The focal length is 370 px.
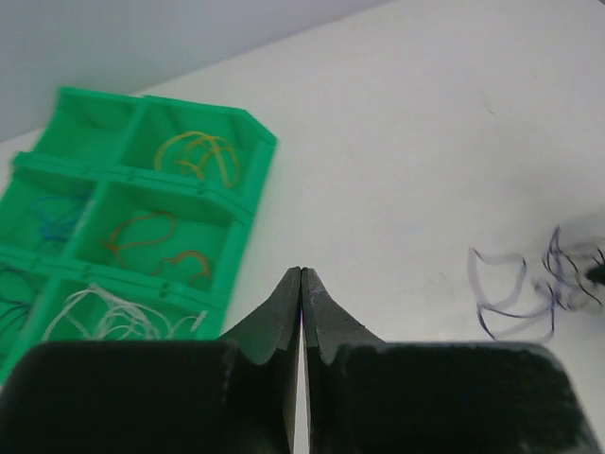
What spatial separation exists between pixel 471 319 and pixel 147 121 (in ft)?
1.531

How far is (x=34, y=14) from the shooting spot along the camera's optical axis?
0.454m

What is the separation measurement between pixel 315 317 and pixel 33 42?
23.04 inches

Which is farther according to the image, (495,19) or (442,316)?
(495,19)

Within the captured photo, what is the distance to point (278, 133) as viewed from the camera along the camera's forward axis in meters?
0.545

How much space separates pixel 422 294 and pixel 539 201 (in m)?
0.197

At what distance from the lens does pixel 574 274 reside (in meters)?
0.422

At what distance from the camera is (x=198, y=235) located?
485 millimetres

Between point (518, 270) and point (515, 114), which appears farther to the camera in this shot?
point (515, 114)

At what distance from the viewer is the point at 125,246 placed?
482 millimetres

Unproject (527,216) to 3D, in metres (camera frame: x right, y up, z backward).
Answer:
(0.281, 0.027, -0.457)

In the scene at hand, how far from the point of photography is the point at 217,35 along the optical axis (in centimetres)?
57.2

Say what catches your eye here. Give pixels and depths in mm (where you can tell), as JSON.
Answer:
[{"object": "yellow cable", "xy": [196, 153]}, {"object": "white cable", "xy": [104, 317]}, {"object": "green bin", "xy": [248, 203], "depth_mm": 457}, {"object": "orange cable", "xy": [151, 241]}]

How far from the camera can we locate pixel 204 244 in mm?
479

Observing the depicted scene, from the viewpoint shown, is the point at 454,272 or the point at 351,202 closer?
the point at 454,272

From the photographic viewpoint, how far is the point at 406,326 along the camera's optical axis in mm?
421

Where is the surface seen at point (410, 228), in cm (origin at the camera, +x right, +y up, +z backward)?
(13.8, 1.1, -46.6)

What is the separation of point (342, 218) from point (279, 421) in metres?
0.425
